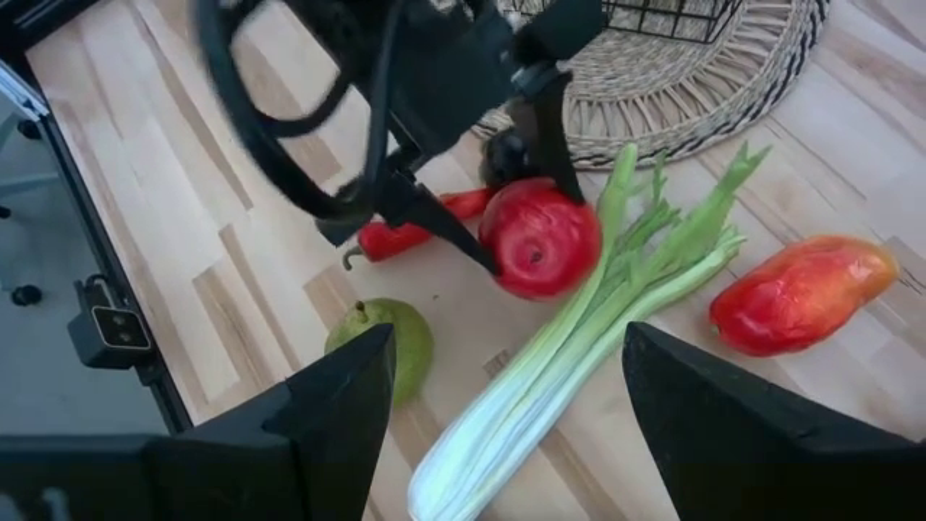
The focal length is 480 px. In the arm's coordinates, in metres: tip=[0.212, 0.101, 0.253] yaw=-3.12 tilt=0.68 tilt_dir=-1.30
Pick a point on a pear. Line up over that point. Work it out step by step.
Pear: at (374, 311)
Going straight down, the gripper lands at: (548, 383)
Error right in the image ~ -0.108 m
Error up in the image ~ 0.043 m
Image right, in the arm's axes = (cos(yaw), sin(yaw)) = (cos(-3.12), sin(-3.12)) = (-1.000, -0.022)
Image up, in the arm's axes = (-sin(yaw), cos(yaw)) = (0.022, -1.000)
Move = error right * image right + error up * image up = -0.108 * (-1.000, -0.022) + 0.043 * (0.022, -1.000) = (0.109, -0.041) m
Target = tip + move = (0.212, 0.101) + (0.109, -0.041) = (0.321, 0.060) m
Distance to move = sqrt(0.109**2 + (-0.041)**2) = 0.116 m
Already lined up (within 0.02 m)? 0.116 >= 0.02, so no
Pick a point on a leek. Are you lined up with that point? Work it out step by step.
Leek: at (638, 281)
Going straight down, the gripper lands at: (548, 383)
Error right in the image ~ 0.066 m
Error up in the image ~ 0.070 m
Image right, in the arm's axes = (cos(yaw), sin(yaw)) = (cos(-3.12), sin(-3.12)) = (-1.000, -0.022)
Image up, in the arm's axes = (-sin(yaw), cos(yaw)) = (0.022, -1.000)
Move = error right * image right + error up * image up = 0.066 * (-1.000, -0.022) + 0.070 * (0.022, -1.000) = (-0.064, -0.071) m
Target = tip + move = (0.212, 0.101) + (-0.064, -0.071) = (0.148, 0.030) m
Distance to move = sqrt((-0.064)**2 + (-0.071)**2) = 0.096 m
Lined up (within 0.02 m)? 0.096 >= 0.02, so no
